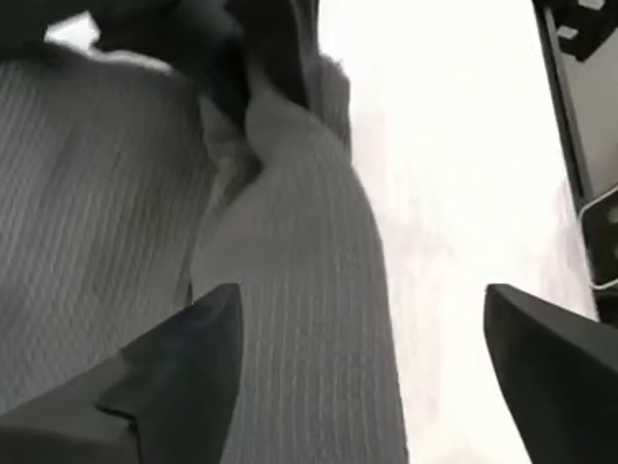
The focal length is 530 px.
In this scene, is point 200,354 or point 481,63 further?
point 481,63

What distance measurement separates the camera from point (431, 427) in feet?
0.624

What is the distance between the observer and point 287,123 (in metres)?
0.178

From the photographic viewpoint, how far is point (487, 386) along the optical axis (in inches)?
7.94

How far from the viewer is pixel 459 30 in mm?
324

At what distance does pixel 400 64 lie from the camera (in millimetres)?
295

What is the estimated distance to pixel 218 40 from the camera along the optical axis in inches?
6.69

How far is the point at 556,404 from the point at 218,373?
0.174 ft

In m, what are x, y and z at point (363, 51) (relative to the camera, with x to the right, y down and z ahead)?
(0.030, -0.100, 0.292)

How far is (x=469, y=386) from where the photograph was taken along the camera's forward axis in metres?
0.201

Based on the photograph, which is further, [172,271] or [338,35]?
[338,35]

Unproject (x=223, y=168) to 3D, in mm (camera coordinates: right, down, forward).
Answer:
(-33, -25, 204)

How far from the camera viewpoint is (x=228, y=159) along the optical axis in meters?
0.203

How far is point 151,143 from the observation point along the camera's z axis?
21.2 centimetres

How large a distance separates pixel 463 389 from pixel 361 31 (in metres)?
0.203

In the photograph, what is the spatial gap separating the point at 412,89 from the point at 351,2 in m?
0.072

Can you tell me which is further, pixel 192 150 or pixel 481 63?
pixel 481 63

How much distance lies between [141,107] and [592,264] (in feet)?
0.674

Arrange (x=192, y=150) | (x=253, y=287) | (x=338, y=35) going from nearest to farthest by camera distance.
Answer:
(x=253, y=287) → (x=192, y=150) → (x=338, y=35)

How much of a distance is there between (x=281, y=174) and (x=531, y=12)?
27.1cm

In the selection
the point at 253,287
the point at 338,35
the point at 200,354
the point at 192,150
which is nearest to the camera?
the point at 200,354

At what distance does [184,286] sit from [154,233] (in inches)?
0.92

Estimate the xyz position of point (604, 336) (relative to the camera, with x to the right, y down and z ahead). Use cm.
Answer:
(4.5, 1.6, 8.0)
